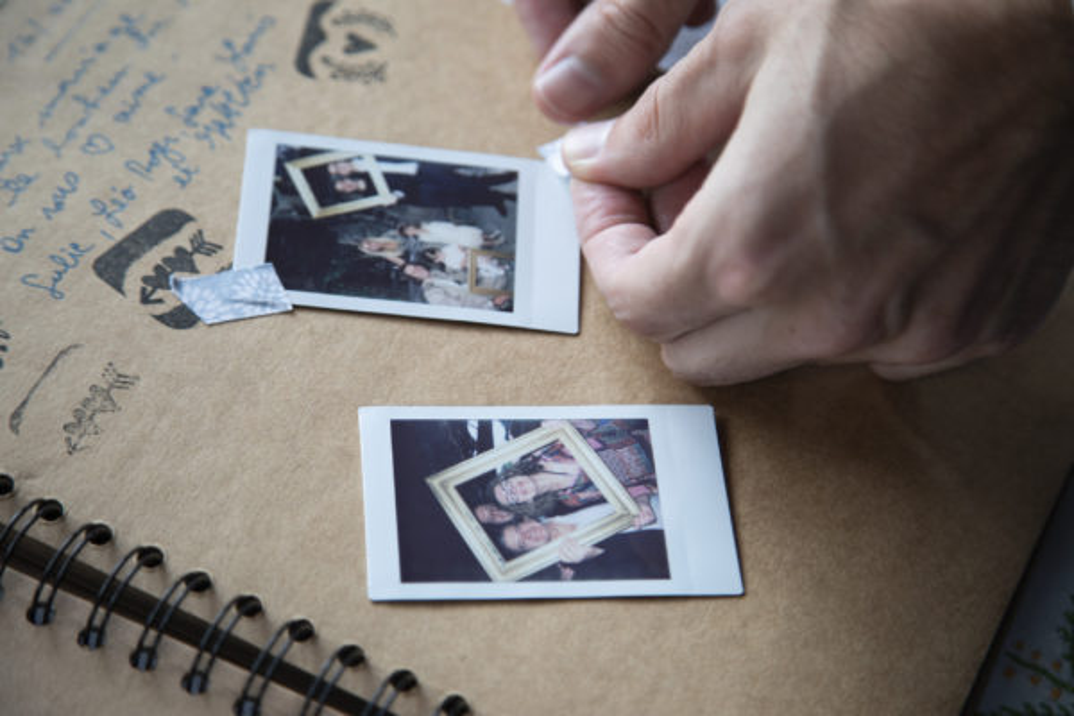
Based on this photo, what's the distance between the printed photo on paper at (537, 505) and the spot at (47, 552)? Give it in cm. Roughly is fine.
Just about 11 cm.
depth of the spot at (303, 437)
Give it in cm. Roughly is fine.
Depth: 29 cm.
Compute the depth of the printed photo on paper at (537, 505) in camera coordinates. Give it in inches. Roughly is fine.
It's about 11 in away.
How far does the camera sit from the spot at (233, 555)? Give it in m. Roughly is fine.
Looks like 0.27 m.
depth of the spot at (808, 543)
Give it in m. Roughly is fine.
Depth: 0.29 m.
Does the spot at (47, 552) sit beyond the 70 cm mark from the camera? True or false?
False.
